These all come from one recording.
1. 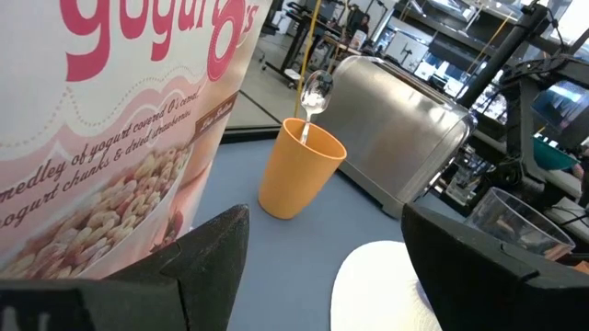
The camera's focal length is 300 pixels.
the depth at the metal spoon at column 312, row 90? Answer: 35.8 centimeters or so.
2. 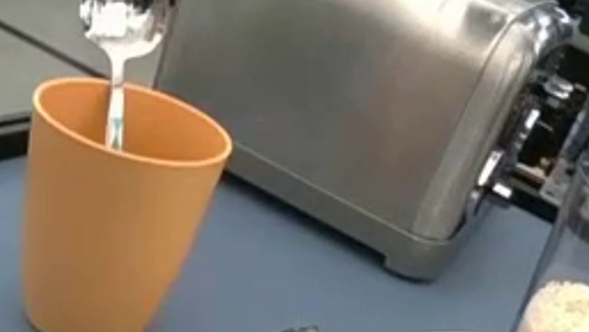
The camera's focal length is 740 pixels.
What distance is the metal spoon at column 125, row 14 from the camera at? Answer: Roughly 36.2 centimeters from the viewpoint.
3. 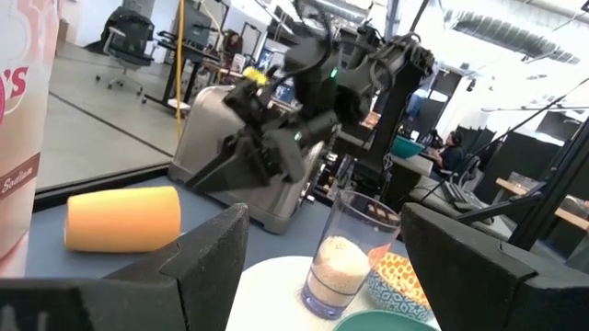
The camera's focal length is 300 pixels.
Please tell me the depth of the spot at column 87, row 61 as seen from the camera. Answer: About 490.7 centimeters.
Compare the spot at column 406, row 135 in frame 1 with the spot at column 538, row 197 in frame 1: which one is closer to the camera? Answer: The spot at column 406, row 135 in frame 1 is nearer the lens.
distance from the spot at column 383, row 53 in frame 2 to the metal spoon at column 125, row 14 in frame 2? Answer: Just about 18.4 centimeters.
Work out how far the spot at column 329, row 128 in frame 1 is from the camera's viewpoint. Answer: That's 53.9 centimeters.
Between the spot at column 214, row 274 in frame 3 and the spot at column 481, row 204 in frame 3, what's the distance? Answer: 128.6 centimeters
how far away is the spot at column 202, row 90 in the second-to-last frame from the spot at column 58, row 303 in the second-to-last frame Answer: 23.5 centimeters or so.
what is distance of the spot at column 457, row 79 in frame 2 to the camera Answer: About 47.3 centimeters.
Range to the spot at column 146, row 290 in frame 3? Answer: Roughly 4.8 centimeters from the viewpoint.
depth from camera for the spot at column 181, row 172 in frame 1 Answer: Around 18.0 centimeters.
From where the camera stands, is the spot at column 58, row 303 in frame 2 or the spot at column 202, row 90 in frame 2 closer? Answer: I'd say the spot at column 58, row 303 in frame 2.
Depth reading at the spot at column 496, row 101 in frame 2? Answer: It's about 47.1 centimeters away.
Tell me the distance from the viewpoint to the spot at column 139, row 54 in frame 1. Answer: Approximately 9.1 centimeters.
